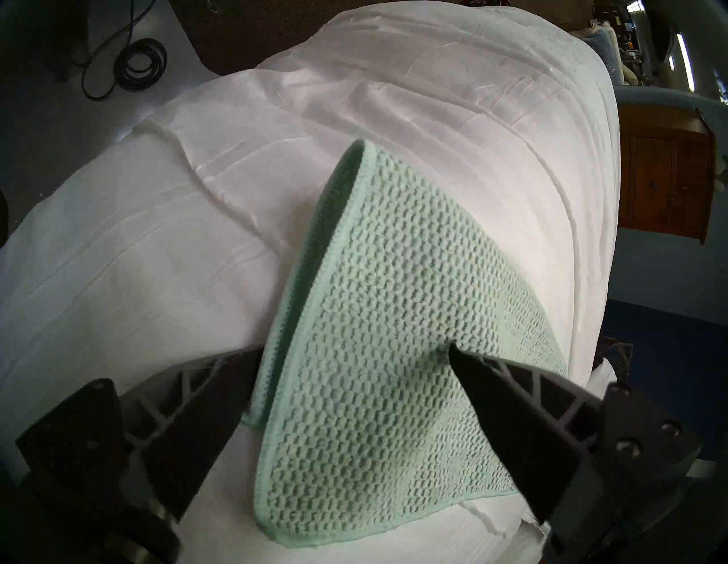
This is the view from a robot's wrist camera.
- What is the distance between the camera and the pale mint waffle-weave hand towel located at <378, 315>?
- Around 10.4cm.
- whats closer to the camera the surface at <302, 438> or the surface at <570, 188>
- The surface at <302, 438>.
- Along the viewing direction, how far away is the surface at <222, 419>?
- Around 7.8cm.
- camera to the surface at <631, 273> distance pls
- Around 181.1cm.
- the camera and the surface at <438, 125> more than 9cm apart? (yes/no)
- Yes.
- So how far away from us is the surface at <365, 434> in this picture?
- Around 10.0cm.
